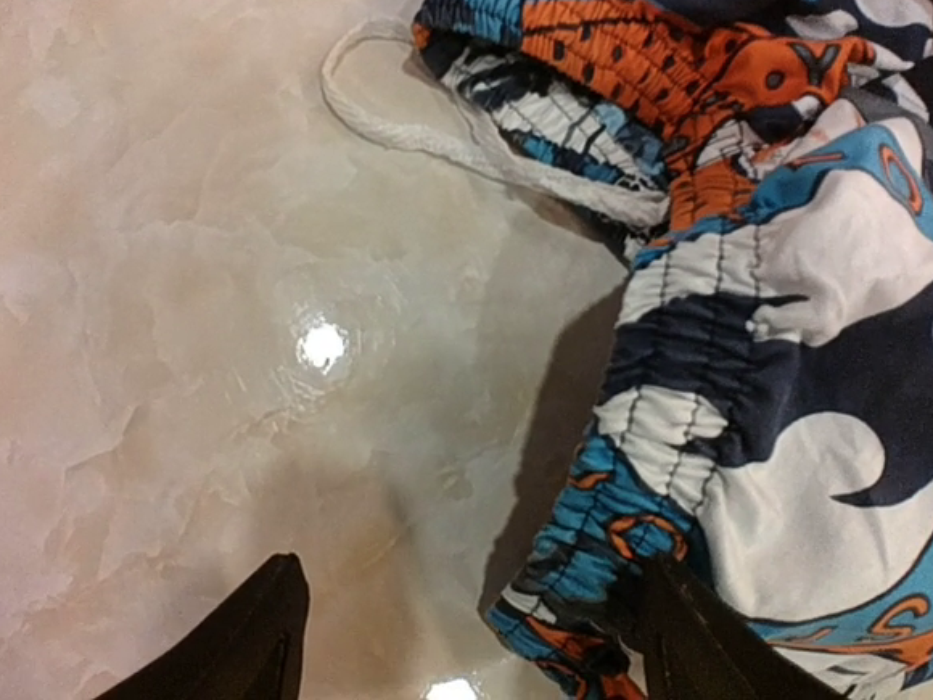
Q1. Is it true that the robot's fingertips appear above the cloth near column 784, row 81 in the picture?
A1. no

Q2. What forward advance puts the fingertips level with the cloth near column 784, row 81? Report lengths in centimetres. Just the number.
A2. 9.4

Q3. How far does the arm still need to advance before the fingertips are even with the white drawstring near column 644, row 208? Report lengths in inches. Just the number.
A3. 3.7

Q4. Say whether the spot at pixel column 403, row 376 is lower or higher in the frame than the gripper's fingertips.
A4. higher

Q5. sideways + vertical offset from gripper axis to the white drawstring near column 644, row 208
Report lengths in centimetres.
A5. right 5.2, then up 4.7

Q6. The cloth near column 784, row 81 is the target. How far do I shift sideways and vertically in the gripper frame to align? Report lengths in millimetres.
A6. right 95, then up 90

